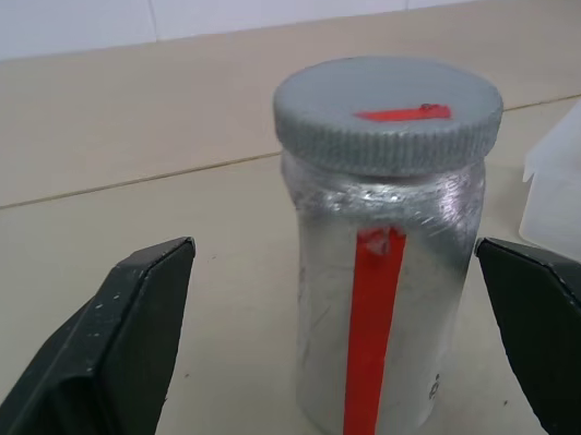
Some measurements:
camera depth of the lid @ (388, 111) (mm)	79
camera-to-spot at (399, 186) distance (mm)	79
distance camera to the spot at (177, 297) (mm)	88
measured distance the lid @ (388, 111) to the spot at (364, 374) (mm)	68
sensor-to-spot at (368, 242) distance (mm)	85
